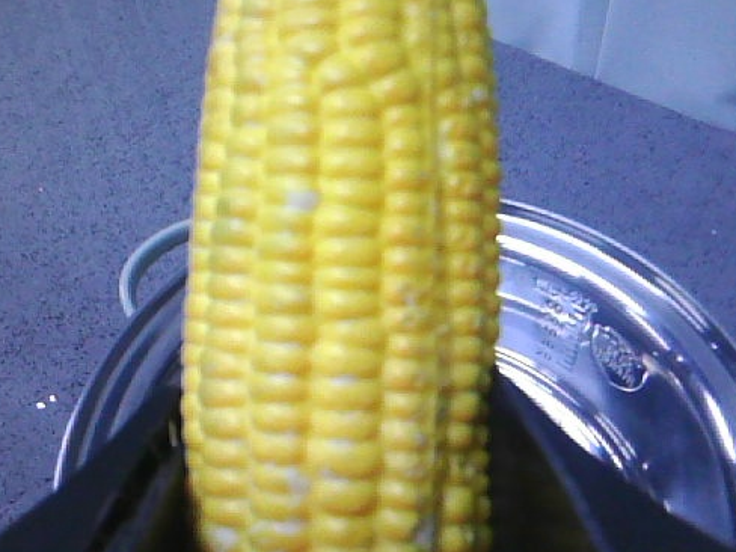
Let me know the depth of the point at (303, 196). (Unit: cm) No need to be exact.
Maybe 9 cm.
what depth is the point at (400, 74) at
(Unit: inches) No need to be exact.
The point at (400, 74) sits about 4 in away.
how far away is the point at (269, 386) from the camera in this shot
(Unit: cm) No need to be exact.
It's roughly 9 cm from the lens.
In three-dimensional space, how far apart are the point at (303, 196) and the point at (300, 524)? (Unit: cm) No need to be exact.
It's about 4 cm.
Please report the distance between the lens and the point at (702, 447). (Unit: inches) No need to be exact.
10 in or so.
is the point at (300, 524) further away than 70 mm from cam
Yes.
